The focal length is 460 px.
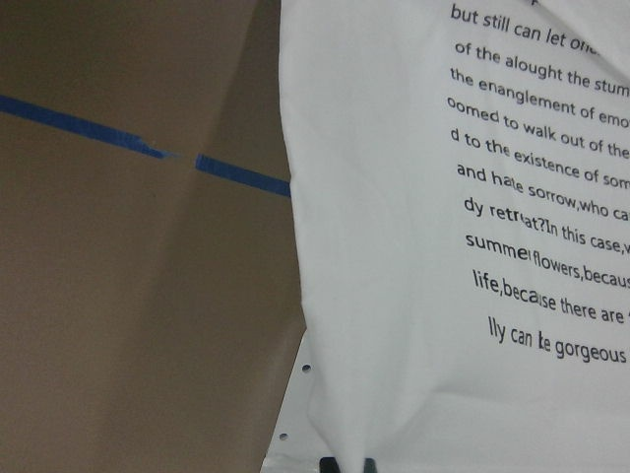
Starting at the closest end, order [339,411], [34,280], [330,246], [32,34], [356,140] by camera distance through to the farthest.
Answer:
[339,411]
[330,246]
[356,140]
[32,34]
[34,280]

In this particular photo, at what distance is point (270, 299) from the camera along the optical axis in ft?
1.06

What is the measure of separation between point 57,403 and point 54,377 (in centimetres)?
1.9

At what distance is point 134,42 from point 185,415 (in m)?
0.25

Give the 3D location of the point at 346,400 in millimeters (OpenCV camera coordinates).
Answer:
(13, 68, 192)

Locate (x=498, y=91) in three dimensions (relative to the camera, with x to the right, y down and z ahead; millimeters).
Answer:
(117, -94, 292)

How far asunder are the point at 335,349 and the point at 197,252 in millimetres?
145

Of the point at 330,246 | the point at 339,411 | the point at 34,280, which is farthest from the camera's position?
the point at 34,280

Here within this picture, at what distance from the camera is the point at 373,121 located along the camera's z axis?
26.0 cm

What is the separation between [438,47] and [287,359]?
0.23m

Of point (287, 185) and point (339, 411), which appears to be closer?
point (339, 411)

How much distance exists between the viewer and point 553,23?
0.967 feet

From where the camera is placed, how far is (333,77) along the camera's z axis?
257 mm

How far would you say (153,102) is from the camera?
29.2 centimetres

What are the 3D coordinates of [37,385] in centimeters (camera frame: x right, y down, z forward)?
(-19.0, 10.1, 31.3)

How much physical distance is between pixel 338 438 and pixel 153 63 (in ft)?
0.80

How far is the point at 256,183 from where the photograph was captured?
0.31 m

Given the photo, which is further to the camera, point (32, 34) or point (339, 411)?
point (32, 34)

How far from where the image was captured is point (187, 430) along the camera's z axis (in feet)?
1.09

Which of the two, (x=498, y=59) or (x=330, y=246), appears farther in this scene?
(x=498, y=59)

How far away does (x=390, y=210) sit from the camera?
25.0 cm

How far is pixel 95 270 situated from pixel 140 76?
5.05 inches

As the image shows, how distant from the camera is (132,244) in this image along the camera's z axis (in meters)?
0.30
